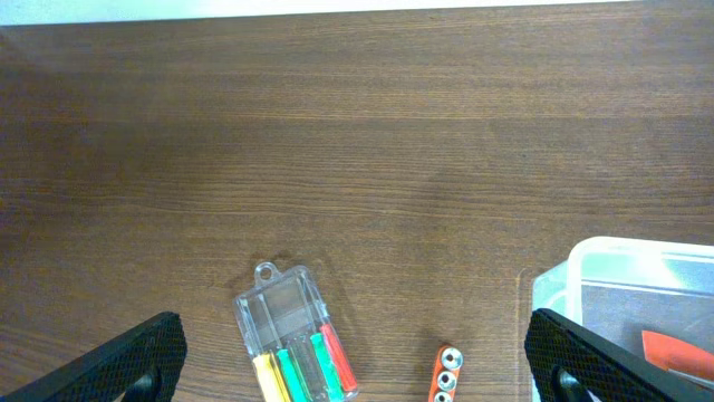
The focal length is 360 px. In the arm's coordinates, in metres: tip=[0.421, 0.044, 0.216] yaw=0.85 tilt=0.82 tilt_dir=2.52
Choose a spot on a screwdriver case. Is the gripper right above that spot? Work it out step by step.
Screwdriver case: at (301, 364)
Going straight down, the gripper lands at: (385, 337)
Error right in the image ~ -0.069 m
Error up in the image ~ -0.022 m
Image right, in the arm's axes = (cos(yaw), sin(yaw)) = (cos(0.85), sin(0.85)) = (0.660, 0.751)
Image up, in the arm's axes = (-sin(yaw), cos(yaw)) = (-0.751, 0.660)
Move = error right * image right + error up * image up = -0.069 * (0.660, 0.751) + (-0.022) * (-0.751, 0.660) = (-0.029, -0.066) m
Target = tip + move = (0.421, 0.044) + (-0.029, -0.066) = (0.392, -0.022) m
Length of the move = sqrt((-0.029)**2 + (-0.066)**2) = 0.072 m
Lined up (within 0.02 m)? 0.072 >= 0.02, so no
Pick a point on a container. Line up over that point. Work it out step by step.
Container: at (630, 286)
Going straight down, the gripper lands at: (385, 337)
Error right in the image ~ 0.205 m
Error up in the image ~ 0.041 m
Image right, in the arm's axes = (cos(yaw), sin(yaw)) = (cos(0.85), sin(0.85)) = (0.660, 0.751)
Image up, in the arm's axes = (-sin(yaw), cos(yaw)) = (-0.751, 0.660)
Move = error right * image right + error up * image up = 0.205 * (0.660, 0.751) + 0.041 * (-0.751, 0.660) = (0.105, 0.181) m
Target = tip + move = (0.421, 0.044) + (0.105, 0.181) = (0.526, 0.225) m
Length of the move = sqrt(0.105**2 + 0.181**2) = 0.209 m
Lined up to begin with (within 0.02 m)? 0.209 >= 0.02, so no
